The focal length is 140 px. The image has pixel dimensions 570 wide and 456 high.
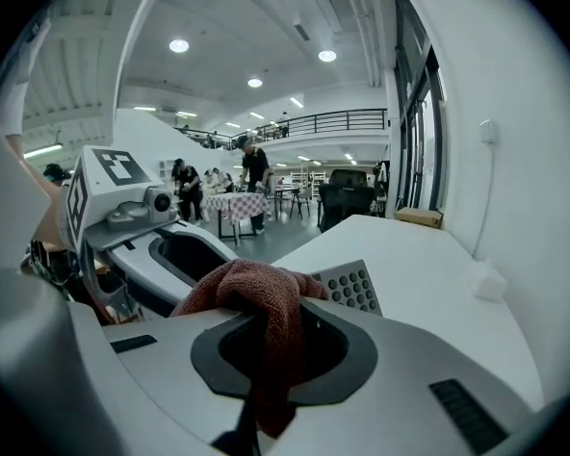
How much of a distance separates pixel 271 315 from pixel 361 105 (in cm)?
531.8

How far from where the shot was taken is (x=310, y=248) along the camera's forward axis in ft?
1.415

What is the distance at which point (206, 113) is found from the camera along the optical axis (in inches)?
173.85

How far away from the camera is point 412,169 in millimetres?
2019

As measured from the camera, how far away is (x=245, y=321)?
2.81 inches

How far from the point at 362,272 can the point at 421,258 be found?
0.393 metres

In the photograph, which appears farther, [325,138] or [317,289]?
[325,138]

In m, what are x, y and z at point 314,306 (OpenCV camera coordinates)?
(0.019, 0.051, 0.086)

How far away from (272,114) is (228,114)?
175.7cm

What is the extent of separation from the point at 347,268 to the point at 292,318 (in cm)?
8.4

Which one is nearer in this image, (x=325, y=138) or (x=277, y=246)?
(x=277, y=246)

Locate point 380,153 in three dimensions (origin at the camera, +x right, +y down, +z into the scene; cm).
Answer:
(297.0, -232.4, 373.1)

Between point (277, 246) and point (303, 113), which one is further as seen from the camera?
point (303, 113)

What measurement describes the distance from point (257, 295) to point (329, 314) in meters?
0.044

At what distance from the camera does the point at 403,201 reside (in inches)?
94.36

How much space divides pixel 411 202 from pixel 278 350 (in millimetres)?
2848

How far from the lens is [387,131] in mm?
3019

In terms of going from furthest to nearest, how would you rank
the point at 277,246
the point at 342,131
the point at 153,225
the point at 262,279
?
the point at 342,131, the point at 277,246, the point at 153,225, the point at 262,279

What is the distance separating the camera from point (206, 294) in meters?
0.088

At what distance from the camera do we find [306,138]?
4.224 m

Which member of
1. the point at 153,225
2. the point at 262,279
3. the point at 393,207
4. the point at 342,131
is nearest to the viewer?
the point at 262,279

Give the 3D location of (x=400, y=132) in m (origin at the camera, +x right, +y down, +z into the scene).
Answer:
(2.766, -2.315, 2.557)

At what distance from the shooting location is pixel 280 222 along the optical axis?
3.237 meters
